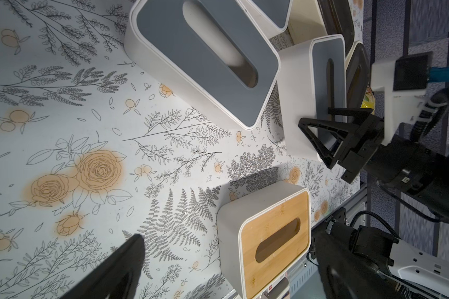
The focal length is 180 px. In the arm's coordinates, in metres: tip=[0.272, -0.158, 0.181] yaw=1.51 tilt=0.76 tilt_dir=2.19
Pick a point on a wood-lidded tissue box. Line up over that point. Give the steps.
Wood-lidded tissue box: at (264, 222)
Where the gripper would land: (151, 181)
Gap right in the image ~ 0.146 m
Gap up in the image ~ -0.067 m
Image right, in the arm's axes = (cos(yaw), sin(yaw)) = (cos(1.51), sin(1.51)) = (0.061, 0.998)
Image up, in the arm's axes = (-sin(yaw), cos(yaw)) = (-0.998, 0.061)
Move = gap right * image right + gap up * image up = 0.146 * (0.061, 0.998) + (-0.067) * (-0.998, 0.061) = (0.076, 0.142) m
Target = tip + move = (0.272, -0.158) + (0.076, 0.142) = (0.348, -0.016) m
Length of the move = sqrt(0.076**2 + 0.142**2) = 0.161 m
Lined up before the move (within 0.02 m)? 0.161 >= 0.02, so no
